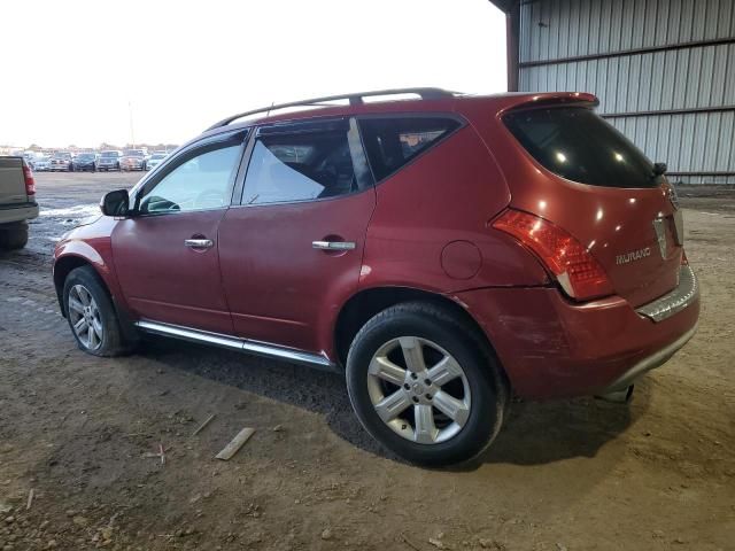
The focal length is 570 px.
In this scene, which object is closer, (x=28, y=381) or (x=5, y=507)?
(x=5, y=507)

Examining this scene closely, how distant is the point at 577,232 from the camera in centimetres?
235

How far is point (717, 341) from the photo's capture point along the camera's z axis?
13.8 feet

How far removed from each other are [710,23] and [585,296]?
749 inches

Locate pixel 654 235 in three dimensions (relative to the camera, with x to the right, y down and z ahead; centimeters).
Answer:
(133, -18, 263)

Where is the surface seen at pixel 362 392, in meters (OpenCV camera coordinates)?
(-0.03, 0.59, 2.86)

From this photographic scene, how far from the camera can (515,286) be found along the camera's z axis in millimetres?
2355

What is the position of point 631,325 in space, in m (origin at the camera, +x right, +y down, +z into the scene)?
(1.12, 0.21, 2.40)

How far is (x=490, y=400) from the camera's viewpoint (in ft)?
8.28

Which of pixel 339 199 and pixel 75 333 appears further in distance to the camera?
pixel 75 333

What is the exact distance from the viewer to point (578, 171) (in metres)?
2.51

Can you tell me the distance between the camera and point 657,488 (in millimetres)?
2496

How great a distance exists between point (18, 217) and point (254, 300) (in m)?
7.28

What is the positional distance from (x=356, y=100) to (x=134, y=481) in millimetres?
2244

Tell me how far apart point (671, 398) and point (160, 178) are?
3566 millimetres

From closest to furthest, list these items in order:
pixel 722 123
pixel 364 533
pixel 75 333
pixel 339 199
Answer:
pixel 364 533, pixel 339 199, pixel 75 333, pixel 722 123

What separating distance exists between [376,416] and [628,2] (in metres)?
19.8

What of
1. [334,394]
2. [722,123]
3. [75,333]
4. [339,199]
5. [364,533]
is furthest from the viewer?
[722,123]

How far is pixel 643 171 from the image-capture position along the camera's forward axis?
2.83 m

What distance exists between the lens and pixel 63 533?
237cm

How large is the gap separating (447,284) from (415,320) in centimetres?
24

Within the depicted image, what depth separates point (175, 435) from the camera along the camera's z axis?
3166 millimetres

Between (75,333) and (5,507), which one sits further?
(75,333)
